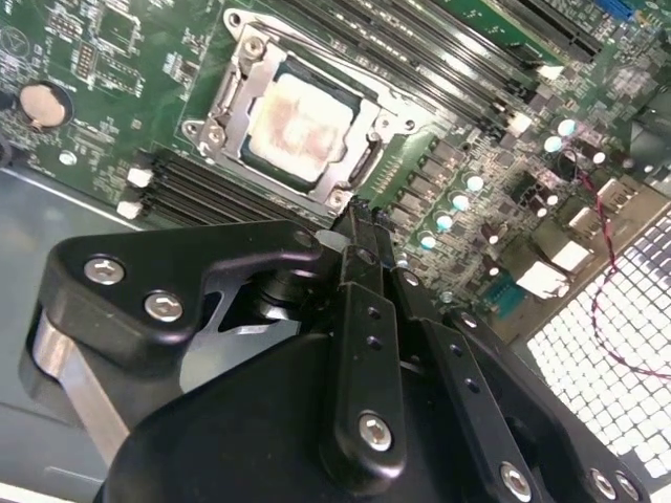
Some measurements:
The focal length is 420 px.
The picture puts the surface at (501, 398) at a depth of 10 cm.
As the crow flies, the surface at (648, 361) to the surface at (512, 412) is 11 cm.
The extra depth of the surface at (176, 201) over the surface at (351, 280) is 12 cm.
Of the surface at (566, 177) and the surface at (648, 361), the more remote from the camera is the surface at (566, 177).
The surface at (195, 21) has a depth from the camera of 18 cm.
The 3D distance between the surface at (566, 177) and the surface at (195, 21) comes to 19 cm.
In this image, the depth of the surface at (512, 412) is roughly 10 cm.
